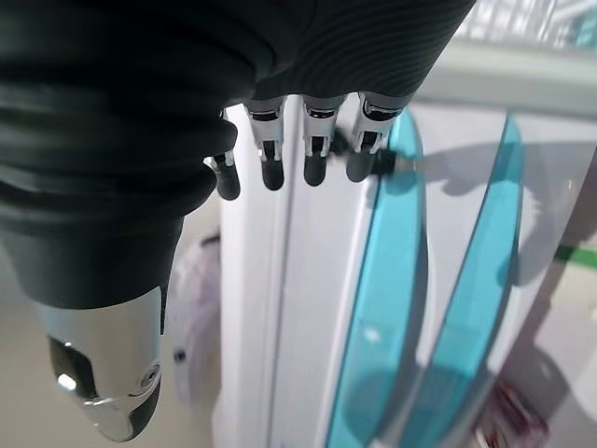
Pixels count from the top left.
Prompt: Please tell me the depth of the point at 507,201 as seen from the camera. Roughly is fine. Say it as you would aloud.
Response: Eight inches

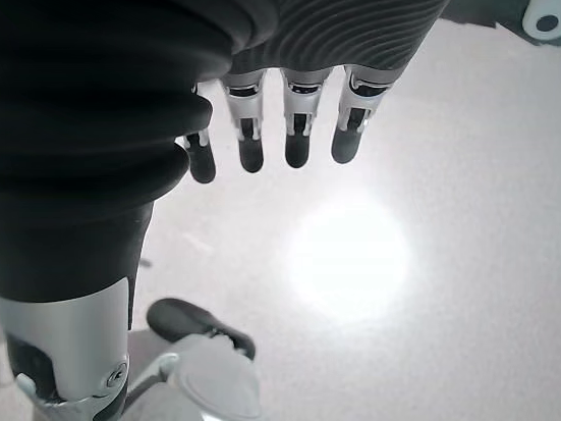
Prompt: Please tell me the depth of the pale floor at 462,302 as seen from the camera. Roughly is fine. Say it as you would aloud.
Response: Nineteen inches

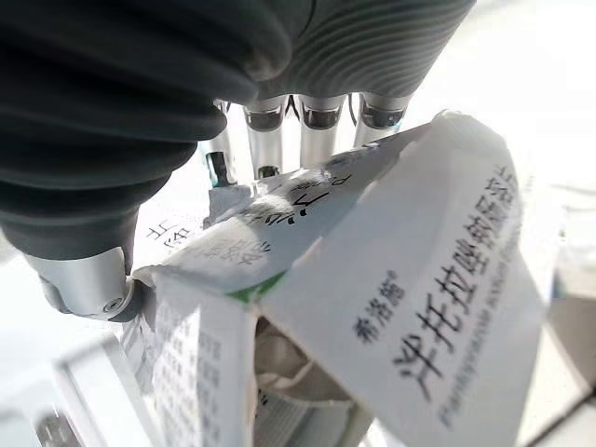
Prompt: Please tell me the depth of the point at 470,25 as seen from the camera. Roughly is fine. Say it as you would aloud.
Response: Twenty-nine inches

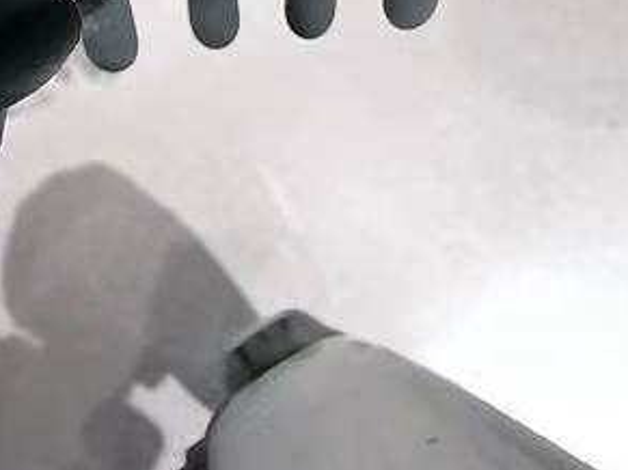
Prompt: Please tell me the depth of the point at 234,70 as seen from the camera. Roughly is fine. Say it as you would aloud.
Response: Seventeen inches

